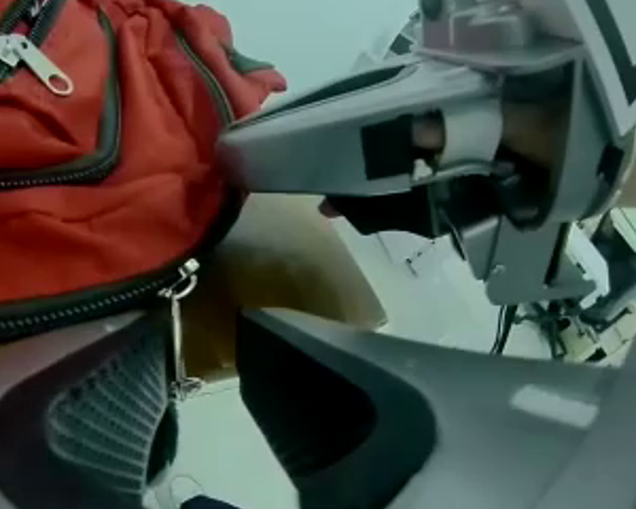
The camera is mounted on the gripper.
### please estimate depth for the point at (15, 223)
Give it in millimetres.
73mm

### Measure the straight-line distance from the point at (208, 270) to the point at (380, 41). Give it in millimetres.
1409mm

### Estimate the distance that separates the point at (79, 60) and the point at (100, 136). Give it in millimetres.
40mm

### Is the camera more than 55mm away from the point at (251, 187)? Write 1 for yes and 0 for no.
1

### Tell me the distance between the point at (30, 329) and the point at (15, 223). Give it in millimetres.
36mm

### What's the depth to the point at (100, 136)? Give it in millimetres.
117mm

